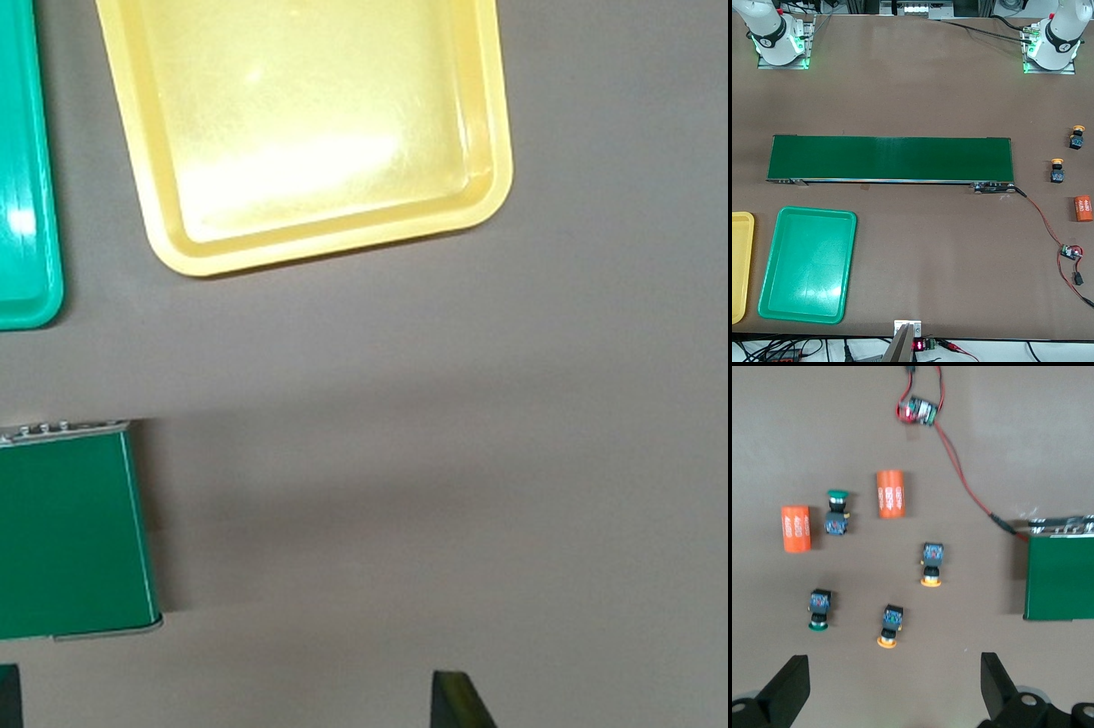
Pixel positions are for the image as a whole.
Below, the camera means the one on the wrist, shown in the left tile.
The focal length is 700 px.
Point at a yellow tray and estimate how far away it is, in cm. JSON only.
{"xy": [299, 127], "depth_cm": 51.0}
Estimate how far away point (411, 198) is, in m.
0.521
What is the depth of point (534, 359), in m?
0.544
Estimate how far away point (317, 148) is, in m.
0.514
